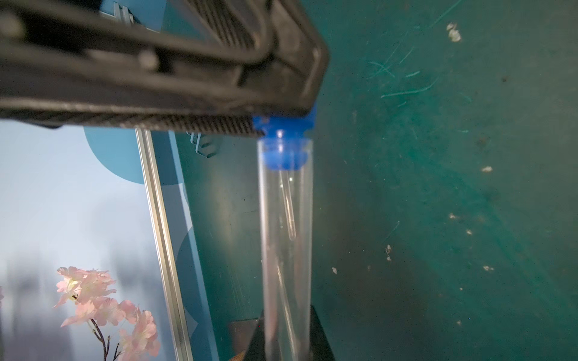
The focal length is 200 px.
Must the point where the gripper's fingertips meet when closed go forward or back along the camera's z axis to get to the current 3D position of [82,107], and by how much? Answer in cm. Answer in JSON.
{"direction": "back", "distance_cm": 4.9}

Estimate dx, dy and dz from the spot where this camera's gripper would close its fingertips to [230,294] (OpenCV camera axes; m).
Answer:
(-0.107, 0.129, 0.303)

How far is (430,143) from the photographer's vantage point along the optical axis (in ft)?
0.439

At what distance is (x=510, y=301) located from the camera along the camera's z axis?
0.376ft

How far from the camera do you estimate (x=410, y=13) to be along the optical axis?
0.134 meters

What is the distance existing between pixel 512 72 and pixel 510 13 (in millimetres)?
28

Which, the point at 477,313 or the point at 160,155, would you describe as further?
the point at 160,155

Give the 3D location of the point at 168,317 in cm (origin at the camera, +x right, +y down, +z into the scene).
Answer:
(-26.8, 25.9, 46.5)

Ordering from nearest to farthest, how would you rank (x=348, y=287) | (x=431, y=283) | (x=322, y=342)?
(x=322, y=342)
(x=431, y=283)
(x=348, y=287)

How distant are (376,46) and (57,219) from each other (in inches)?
23.54

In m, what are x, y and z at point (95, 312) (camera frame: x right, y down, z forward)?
(-0.285, 0.162, 0.303)

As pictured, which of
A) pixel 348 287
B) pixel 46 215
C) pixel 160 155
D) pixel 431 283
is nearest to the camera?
pixel 431 283

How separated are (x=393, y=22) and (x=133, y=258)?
57.6 cm

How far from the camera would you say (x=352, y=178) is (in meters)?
0.178

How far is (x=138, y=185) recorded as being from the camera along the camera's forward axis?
1.601 feet

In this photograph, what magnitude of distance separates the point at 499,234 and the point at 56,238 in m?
0.640

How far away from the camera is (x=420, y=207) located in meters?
0.142

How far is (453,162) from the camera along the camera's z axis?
12.6cm

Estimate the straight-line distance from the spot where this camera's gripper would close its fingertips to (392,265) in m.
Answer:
0.108

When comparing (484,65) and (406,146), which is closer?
(484,65)

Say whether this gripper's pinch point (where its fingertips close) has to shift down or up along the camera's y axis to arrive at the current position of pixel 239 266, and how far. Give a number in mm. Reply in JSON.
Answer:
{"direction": "down", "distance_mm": 64}

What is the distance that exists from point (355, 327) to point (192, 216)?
453 mm

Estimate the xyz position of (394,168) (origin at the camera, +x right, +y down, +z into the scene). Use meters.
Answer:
(0.082, -0.020, 0.151)

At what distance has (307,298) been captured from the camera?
70 millimetres

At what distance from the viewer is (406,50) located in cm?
13.8

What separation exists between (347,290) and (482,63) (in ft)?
0.595

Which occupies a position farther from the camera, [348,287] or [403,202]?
[348,287]
